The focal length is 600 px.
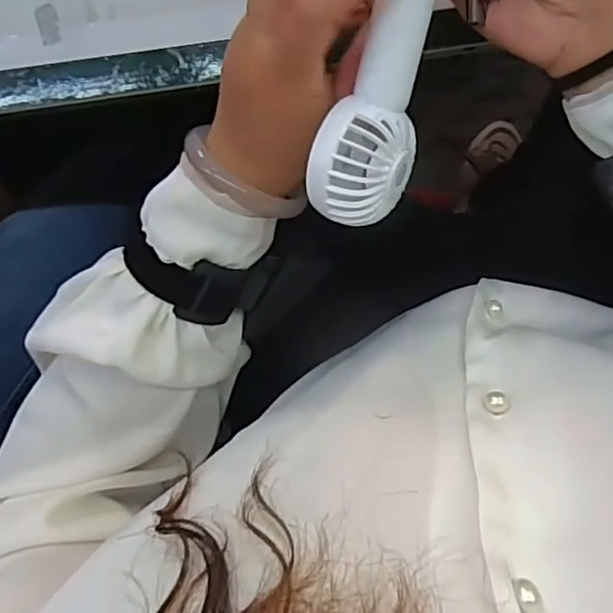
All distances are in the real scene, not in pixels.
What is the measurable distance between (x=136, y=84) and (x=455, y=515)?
282 mm

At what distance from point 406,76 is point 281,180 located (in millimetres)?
80

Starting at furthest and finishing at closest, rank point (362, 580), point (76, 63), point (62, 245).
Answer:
point (62, 245), point (76, 63), point (362, 580)

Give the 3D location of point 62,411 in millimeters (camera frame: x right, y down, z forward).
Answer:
(-119, 46, 341)

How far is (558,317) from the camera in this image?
0.318m

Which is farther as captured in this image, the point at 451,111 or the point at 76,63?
the point at 451,111

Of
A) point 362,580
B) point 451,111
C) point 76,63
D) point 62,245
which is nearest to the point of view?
point 362,580

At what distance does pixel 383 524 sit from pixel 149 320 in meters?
0.155

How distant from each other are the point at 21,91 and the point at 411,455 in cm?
30.1

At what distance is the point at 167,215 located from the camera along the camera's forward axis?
30.4 centimetres

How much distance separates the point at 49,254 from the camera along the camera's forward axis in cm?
64.4

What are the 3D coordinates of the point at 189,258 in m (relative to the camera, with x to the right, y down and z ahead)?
(-0.055, -0.027, 0.307)

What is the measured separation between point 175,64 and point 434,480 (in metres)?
0.258

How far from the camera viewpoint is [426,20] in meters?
0.232

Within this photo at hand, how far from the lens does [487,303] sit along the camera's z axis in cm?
31.3

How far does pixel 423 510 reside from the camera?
226mm

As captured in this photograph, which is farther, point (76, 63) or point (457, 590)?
point (76, 63)

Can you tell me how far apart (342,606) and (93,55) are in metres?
0.307

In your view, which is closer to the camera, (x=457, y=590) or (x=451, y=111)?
(x=457, y=590)

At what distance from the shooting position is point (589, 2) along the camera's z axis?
0.700ft

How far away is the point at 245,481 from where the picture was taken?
232mm

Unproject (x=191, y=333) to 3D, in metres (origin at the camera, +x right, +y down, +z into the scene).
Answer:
(-0.057, 0.009, 0.332)

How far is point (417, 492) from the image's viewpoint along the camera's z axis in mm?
229
